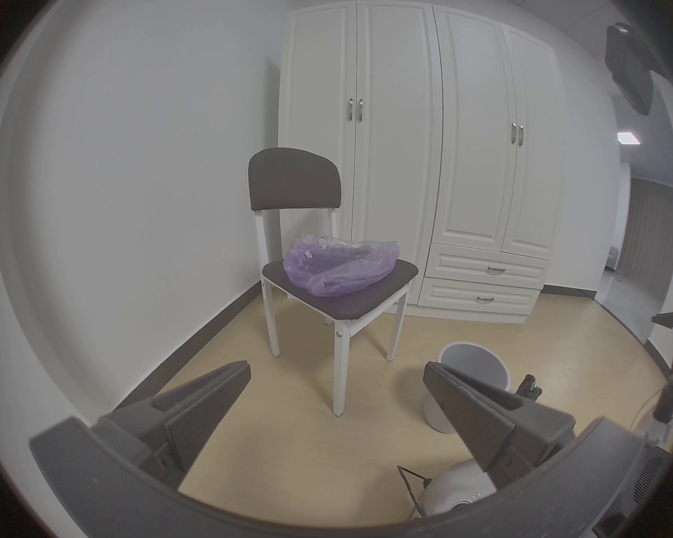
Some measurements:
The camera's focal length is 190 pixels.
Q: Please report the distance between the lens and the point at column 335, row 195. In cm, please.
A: 74.5 cm
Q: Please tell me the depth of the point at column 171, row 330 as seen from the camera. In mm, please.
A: 599 mm
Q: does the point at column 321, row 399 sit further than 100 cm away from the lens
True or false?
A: false
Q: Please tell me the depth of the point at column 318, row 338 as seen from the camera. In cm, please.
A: 88.8 cm
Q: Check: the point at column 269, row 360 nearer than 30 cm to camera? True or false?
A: false
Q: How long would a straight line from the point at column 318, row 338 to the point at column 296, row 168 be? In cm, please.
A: 73.6 cm
